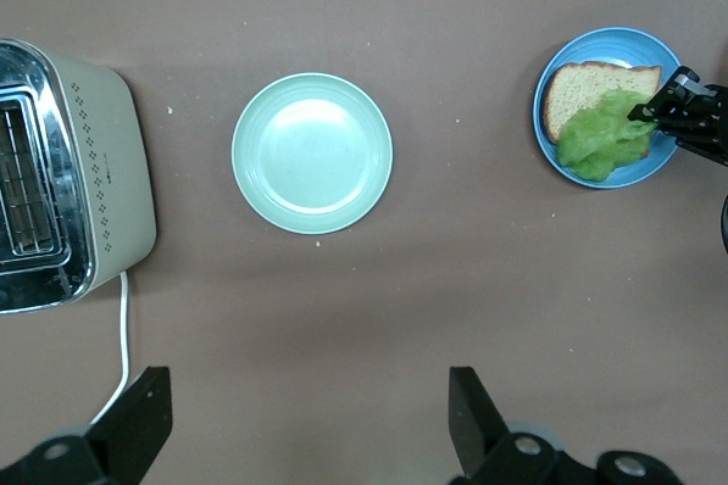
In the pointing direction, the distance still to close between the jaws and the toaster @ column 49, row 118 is 26.7 cm.
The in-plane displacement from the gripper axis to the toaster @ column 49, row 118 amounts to 25.3 cm to the left and 11.0 cm up.
